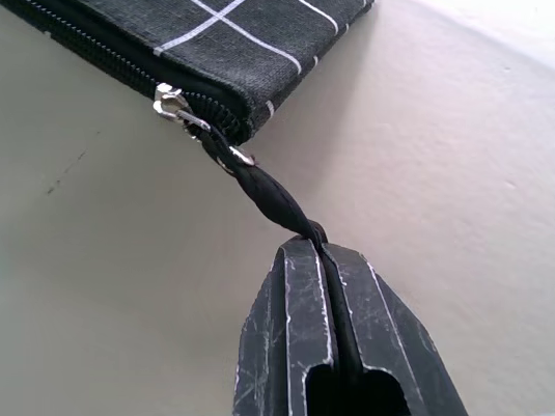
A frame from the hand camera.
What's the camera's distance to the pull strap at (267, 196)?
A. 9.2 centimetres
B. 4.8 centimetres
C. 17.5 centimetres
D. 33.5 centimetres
A. 9.2 centimetres
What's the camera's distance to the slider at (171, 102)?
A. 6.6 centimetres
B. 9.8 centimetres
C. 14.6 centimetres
B. 9.8 centimetres
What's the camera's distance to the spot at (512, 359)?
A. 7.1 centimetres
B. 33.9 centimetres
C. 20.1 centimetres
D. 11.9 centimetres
D. 11.9 centimetres
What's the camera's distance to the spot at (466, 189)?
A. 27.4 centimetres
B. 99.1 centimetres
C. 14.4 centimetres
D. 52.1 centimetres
C. 14.4 centimetres
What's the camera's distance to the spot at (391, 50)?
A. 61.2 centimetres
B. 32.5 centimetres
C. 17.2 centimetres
C. 17.2 centimetres
